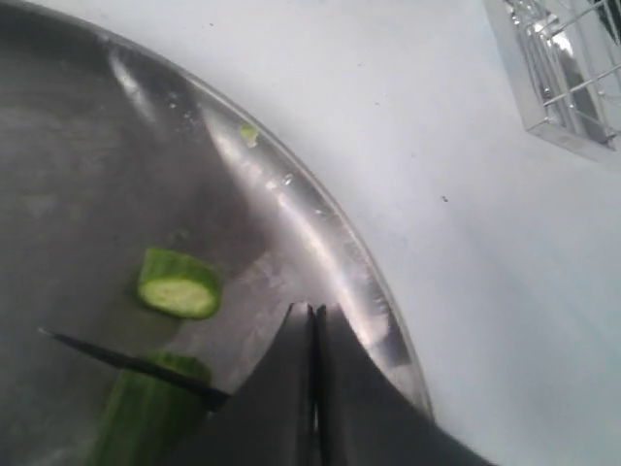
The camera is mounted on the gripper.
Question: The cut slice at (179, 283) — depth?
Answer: 6 inches.

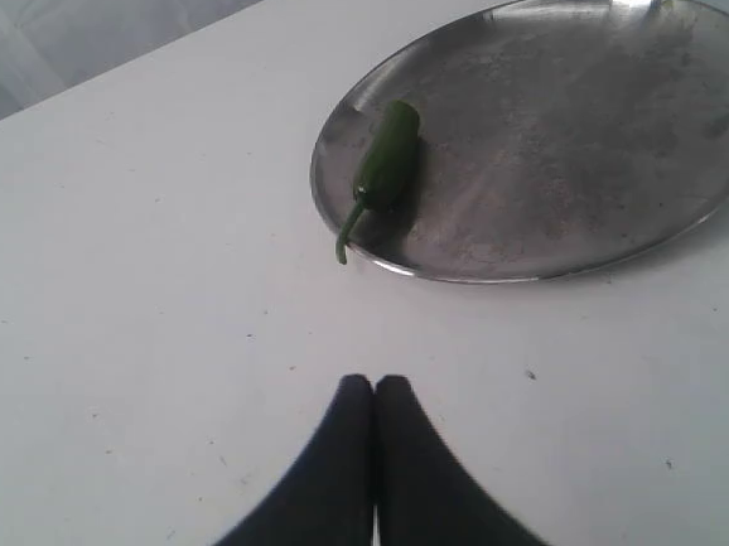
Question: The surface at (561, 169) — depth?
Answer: 12 inches.

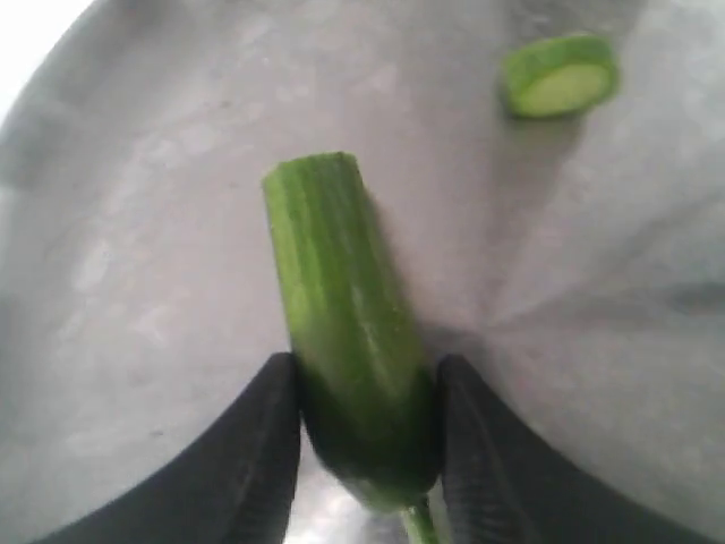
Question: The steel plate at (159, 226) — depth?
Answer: 6 inches.

